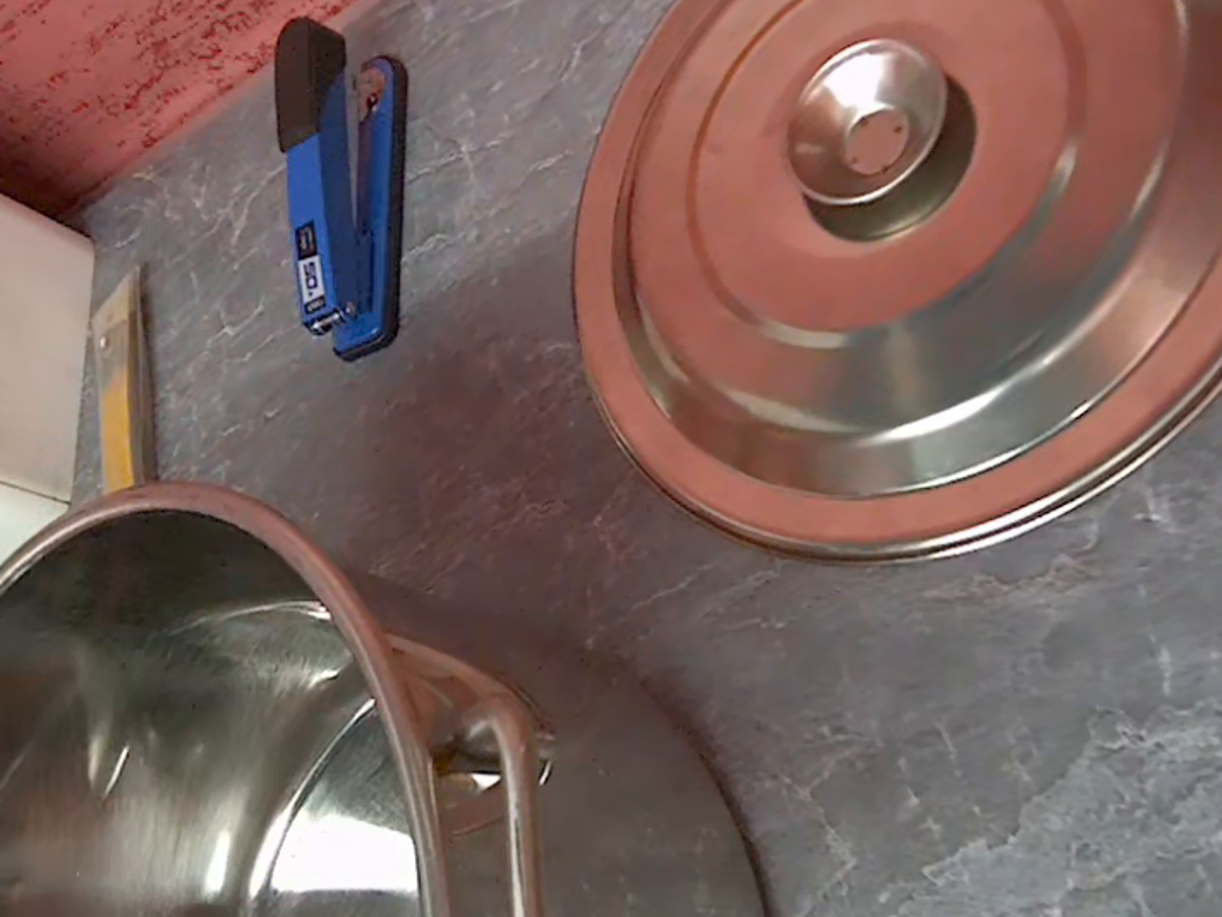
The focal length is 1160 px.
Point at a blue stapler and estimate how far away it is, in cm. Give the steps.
Location: (338, 115)
Opposite edges: (338, 36), (338, 356)
Size in pixels = 356 − 36 = 320 px
Actual size ≈ 14.6 cm
Depth = focal length × actual size ÷ size in pixels = 1160 × 14.6 ÷ 320 = 52.9 cm
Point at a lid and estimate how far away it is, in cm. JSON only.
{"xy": [956, 181], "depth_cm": 37.2}
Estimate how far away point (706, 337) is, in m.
0.418
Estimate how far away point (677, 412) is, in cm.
42.6
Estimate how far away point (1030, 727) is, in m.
0.332
